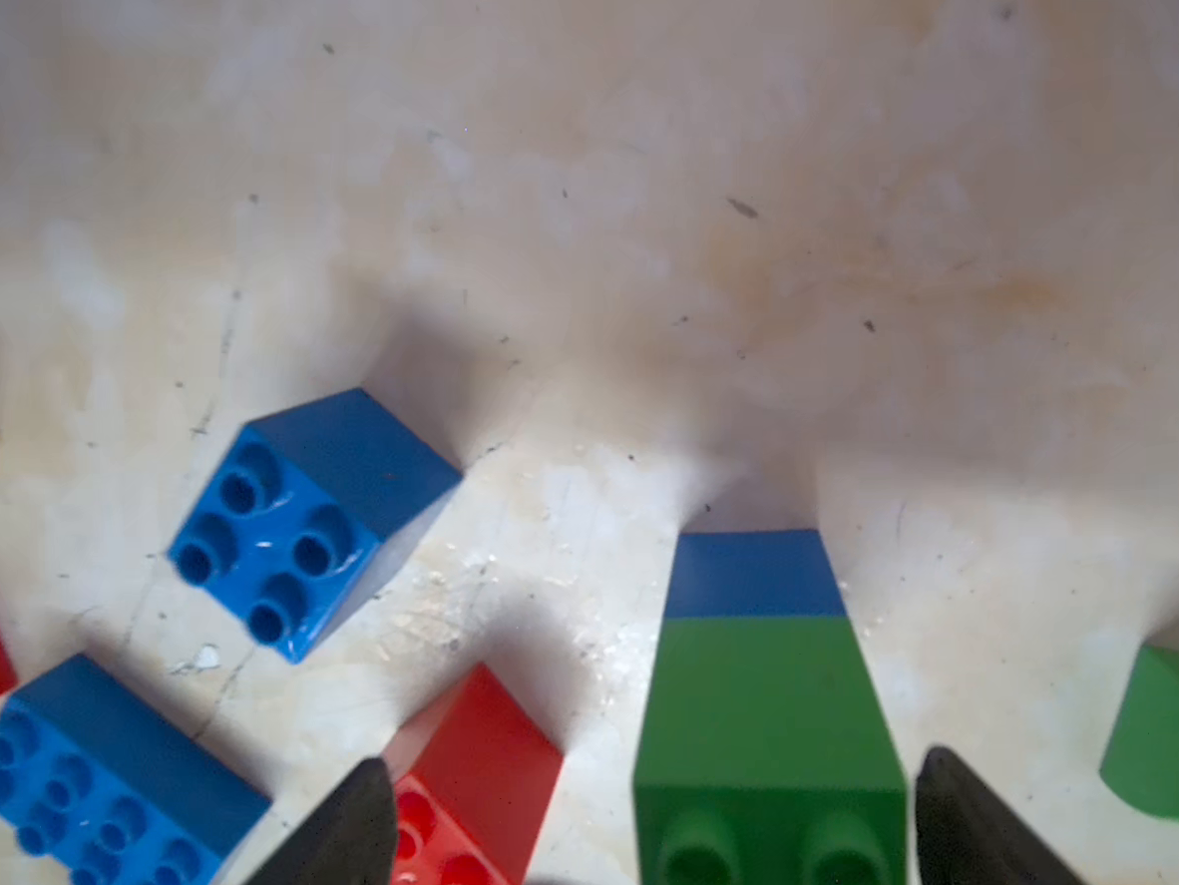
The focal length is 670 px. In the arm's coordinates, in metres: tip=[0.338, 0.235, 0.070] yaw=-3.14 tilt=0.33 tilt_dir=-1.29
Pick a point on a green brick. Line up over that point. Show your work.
Green brick: at (766, 734)
Where the gripper would land: (646, 804)
Offset right in the image ≈ 0.015 m
Offset up in the image ≈ 0.017 m
Image right, in the arm's axes = (cos(yaw), sin(yaw)) = (cos(-3.14), sin(-3.14)) = (-1.000, -0.002)
Image up, in the arm's axes = (-sin(yaw), cos(yaw)) = (0.002, -1.000)
Move = offset right · image right + offset up · image up = 0.015 · (-1.000, -0.002) + 0.017 · (0.002, -1.000) = (-0.015, -0.017) m
Target = tip + move = (0.338, 0.235) + (-0.015, -0.017) = (0.323, 0.218) m
Length of the move = √((-0.015)² + (-0.017)²) = 0.023 m
Lined up already (within 0.02 m)? 0.023 ≥ 0.02, so no
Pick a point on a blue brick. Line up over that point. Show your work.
Blue brick: at (750, 577)
Where the gripper would land: (646, 804)
Offset right in the image ≈ 0.016 m
Offset up in the image ≈ 0.020 m
Image right, in the arm's axes = (cos(yaw), sin(yaw)) = (cos(-3.14), sin(-3.14)) = (-1.000, -0.002)
Image up, in the arm's axes = (-sin(yaw), cos(yaw)) = (0.002, -1.000)
Move = offset right · image right + offset up · image up = 0.016 · (-1.000, -0.002) + 0.020 · (0.002, -1.000) = (-0.016, -0.020) m
Target = tip + move = (0.338, 0.235) + (-0.016, -0.020) = (0.322, 0.215) m
Length of the move = √((-0.016)² + (-0.020)²) = 0.026 m
Lined up already (within 0.02 m)? 0.026 ≥ 0.02, so no
